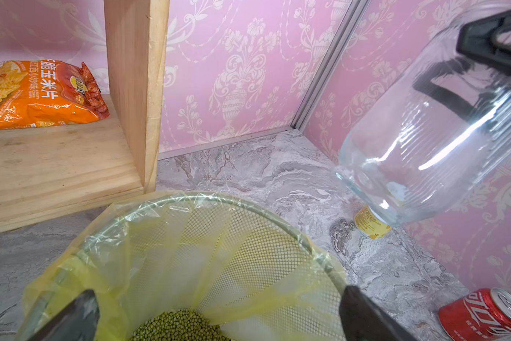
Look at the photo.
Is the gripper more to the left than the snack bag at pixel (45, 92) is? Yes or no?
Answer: No.
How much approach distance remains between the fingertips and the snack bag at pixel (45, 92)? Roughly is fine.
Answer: About 24 cm.
